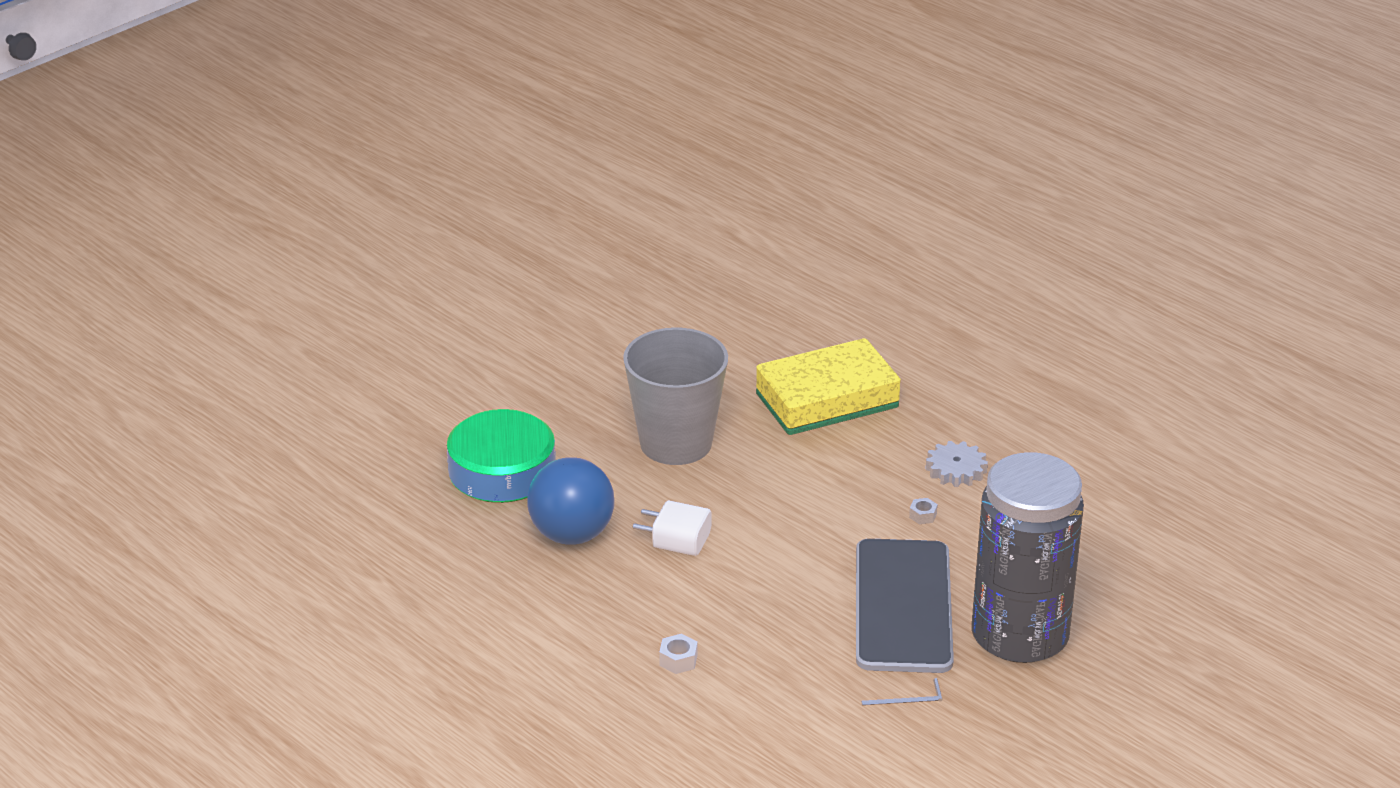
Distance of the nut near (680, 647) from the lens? 2.0 metres.
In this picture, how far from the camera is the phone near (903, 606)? 2.0 metres.
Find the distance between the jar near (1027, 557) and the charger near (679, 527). 0.3 metres.
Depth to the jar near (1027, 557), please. 1.9 metres.
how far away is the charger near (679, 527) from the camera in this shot 2.1 metres.
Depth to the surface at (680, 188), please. 2.5 metres.
